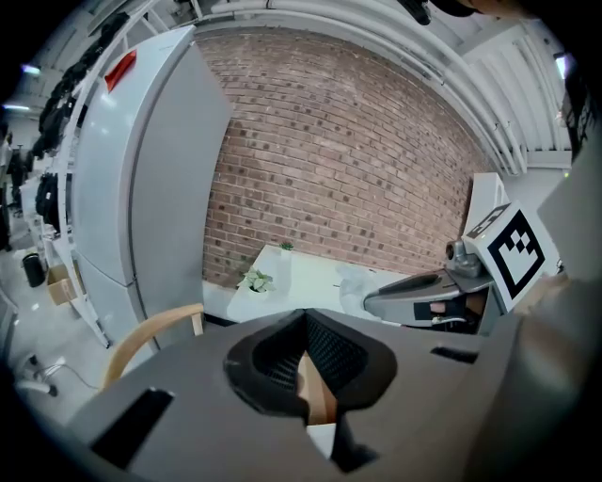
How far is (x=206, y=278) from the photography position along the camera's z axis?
916 millimetres

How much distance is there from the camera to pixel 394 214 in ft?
3.039

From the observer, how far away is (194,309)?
33.0 cm

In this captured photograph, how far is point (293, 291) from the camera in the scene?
0.429 metres

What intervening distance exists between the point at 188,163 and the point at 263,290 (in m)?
0.618

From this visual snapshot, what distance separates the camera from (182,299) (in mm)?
615

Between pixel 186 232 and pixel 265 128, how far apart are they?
74.9 cm

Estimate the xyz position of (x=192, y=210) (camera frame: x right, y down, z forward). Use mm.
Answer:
(-559, -151, 606)

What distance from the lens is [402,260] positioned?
1.025 m

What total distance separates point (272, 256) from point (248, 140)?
2.338 feet

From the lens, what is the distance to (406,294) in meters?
0.124

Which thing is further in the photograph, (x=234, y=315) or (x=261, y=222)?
(x=261, y=222)

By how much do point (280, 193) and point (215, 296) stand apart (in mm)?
868

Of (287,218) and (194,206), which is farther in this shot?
(287,218)

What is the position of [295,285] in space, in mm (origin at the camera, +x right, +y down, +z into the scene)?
(-22, 139, 424)

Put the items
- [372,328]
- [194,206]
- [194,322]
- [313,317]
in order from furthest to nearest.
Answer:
[194,206], [194,322], [313,317], [372,328]

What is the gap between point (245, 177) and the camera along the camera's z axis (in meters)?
0.786

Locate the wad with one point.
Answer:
[356,281]
